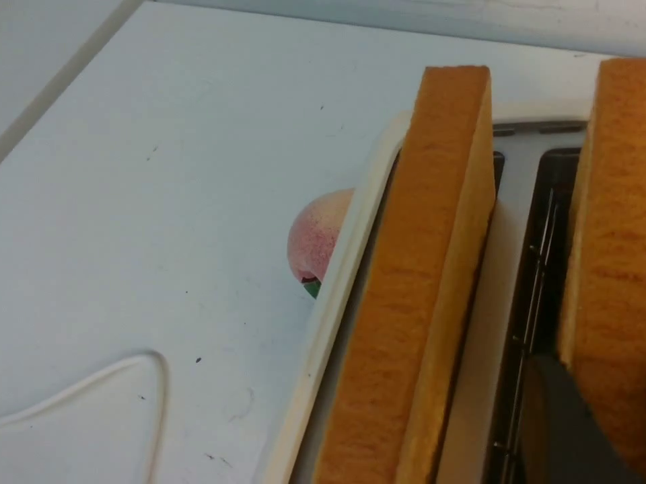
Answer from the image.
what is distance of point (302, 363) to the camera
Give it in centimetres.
20.4 centimetres
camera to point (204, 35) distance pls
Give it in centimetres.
69.7 centimetres
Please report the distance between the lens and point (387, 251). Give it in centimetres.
14.7 centimetres
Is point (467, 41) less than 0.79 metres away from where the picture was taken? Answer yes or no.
yes
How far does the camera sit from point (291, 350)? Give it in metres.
0.414 metres
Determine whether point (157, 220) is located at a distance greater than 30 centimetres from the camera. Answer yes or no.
yes
